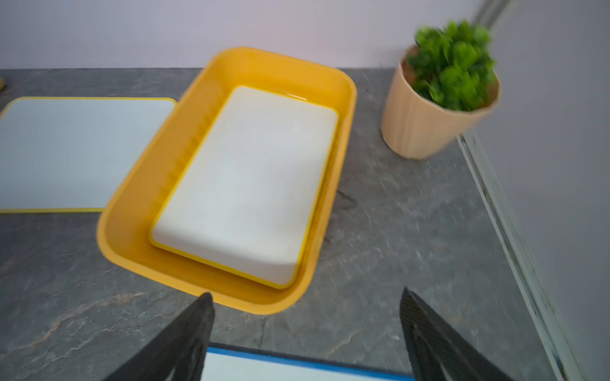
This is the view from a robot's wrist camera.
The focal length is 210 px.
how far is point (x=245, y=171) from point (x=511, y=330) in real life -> 16.5 inches
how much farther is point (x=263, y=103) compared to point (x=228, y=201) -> 3.2 inches
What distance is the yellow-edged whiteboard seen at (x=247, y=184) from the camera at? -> 13.2 inches
